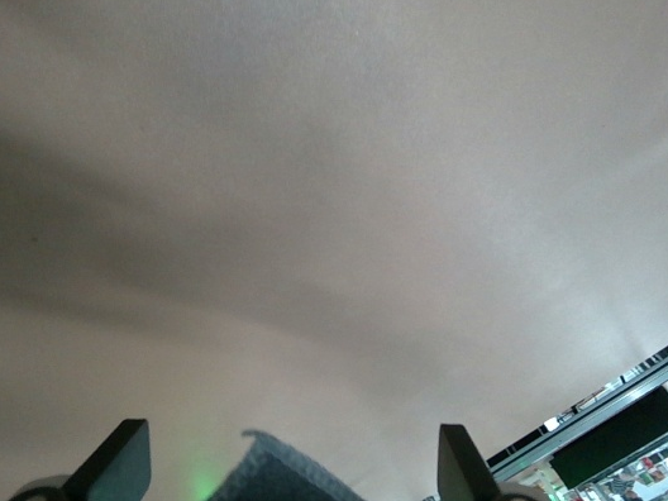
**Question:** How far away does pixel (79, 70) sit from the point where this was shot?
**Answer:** 0.217m

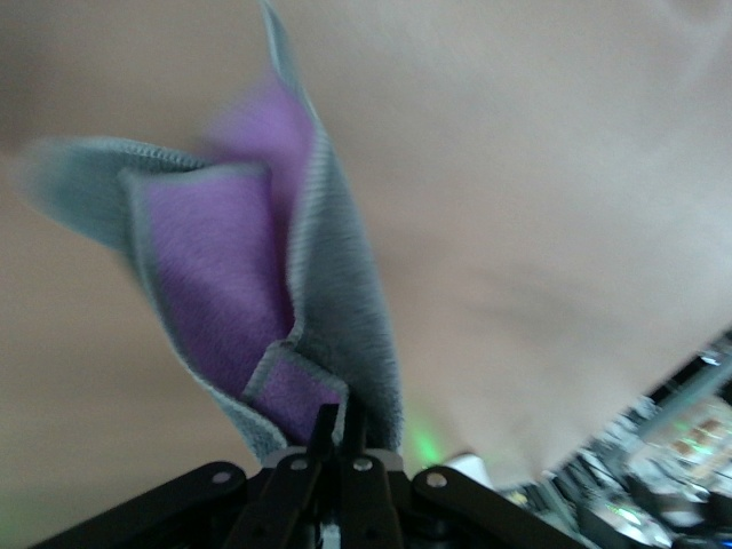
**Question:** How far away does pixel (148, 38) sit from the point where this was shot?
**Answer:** 0.296m

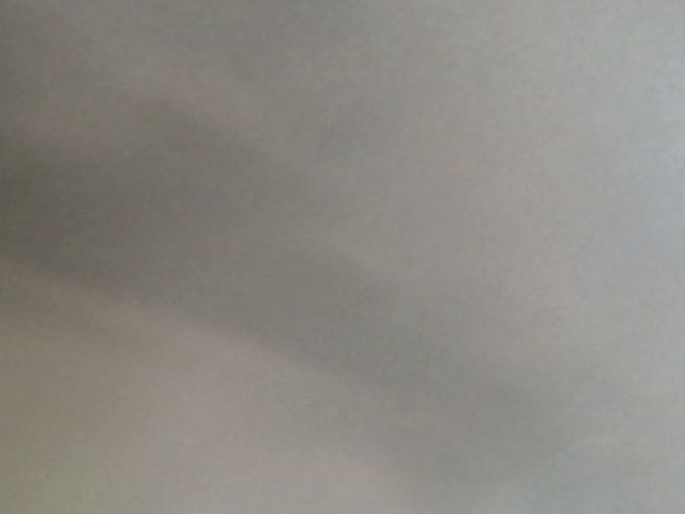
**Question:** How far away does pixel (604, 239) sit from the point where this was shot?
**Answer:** 0.518m

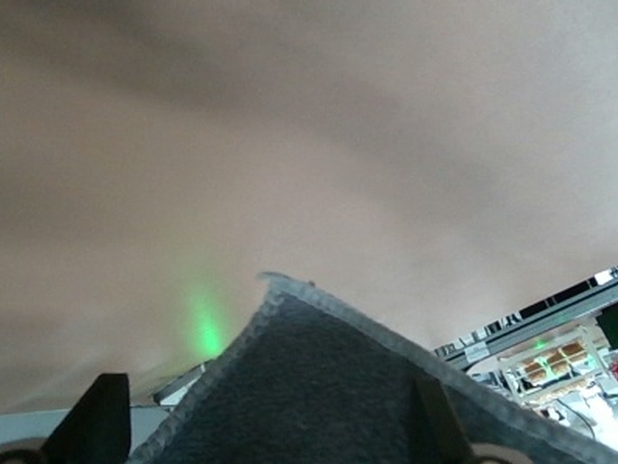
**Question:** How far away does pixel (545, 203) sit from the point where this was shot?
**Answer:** 0.794m

